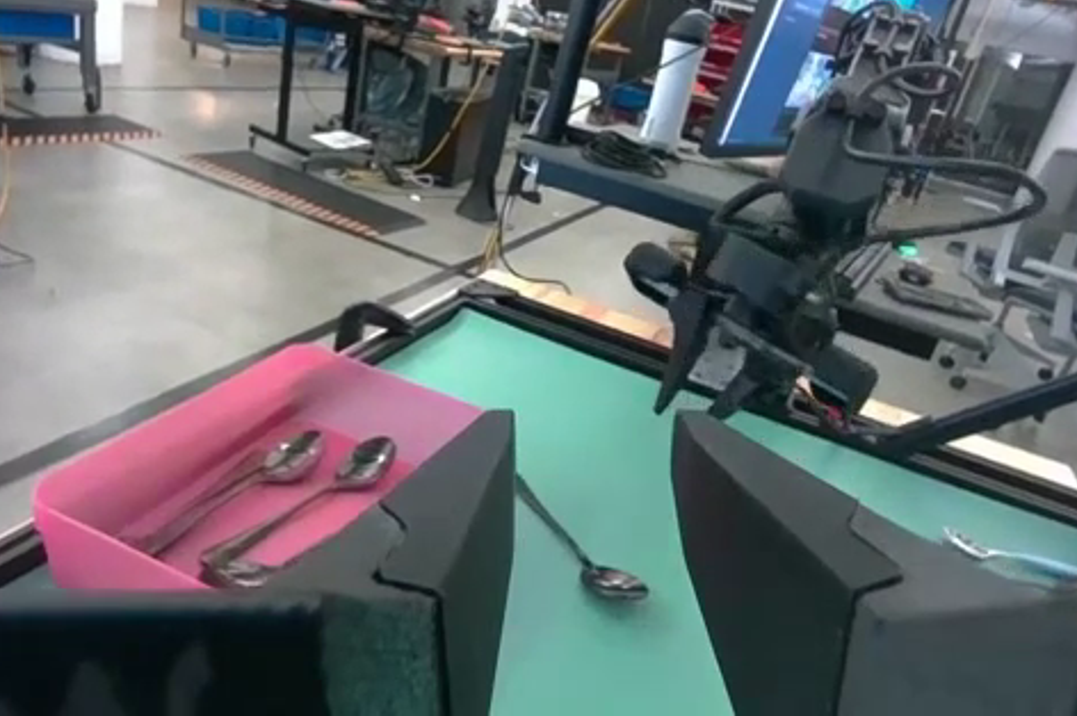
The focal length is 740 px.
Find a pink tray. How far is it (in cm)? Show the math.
Pixel: (124, 486)
Opposite edges: (53, 576), (417, 386)
Size in pixels = √((417 − 53)² + (576 − 386)²) = 411 px
Actual size ≈ 27.1 cm
Distance = focal length × actual size / size in pixels = 740 × 27.1 / 411 = 48.8 cm
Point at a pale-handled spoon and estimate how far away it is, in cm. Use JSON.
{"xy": [286, 464], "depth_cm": 54.9}
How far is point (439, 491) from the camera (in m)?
0.08
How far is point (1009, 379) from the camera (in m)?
3.49
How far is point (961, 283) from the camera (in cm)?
135.8
